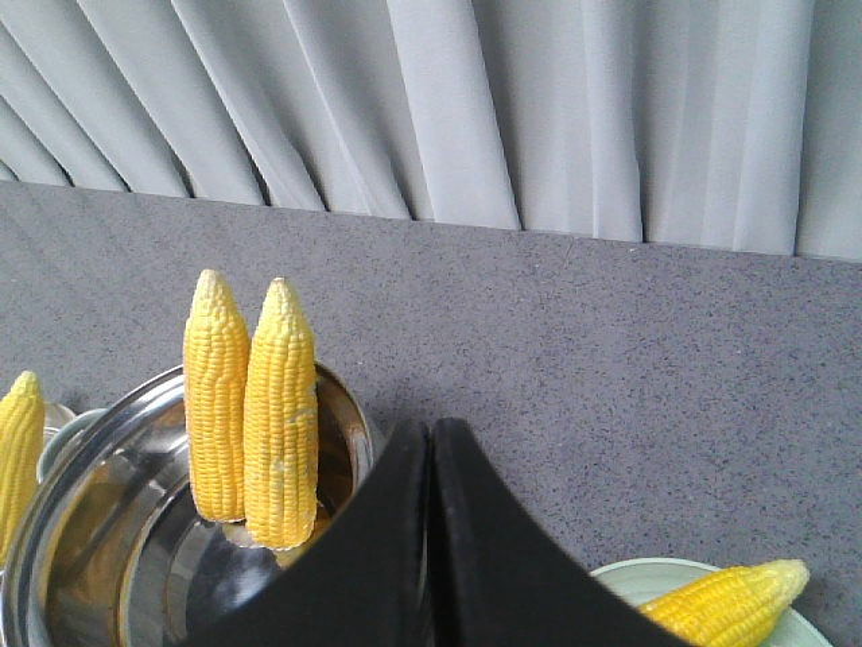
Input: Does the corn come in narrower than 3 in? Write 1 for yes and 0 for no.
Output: 1
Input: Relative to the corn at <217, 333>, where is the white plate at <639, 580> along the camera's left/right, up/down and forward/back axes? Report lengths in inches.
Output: Right by 10.5 in, down by 6.1 in and back by 0.1 in
